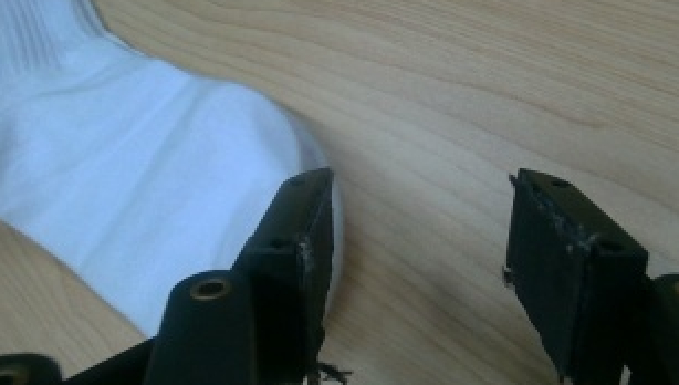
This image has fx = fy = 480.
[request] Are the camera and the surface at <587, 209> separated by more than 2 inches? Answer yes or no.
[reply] yes
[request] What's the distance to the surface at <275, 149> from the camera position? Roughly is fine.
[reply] 6 inches
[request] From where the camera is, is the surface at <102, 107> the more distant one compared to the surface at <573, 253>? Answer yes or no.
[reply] yes
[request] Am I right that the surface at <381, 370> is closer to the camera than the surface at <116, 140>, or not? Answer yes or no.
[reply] yes
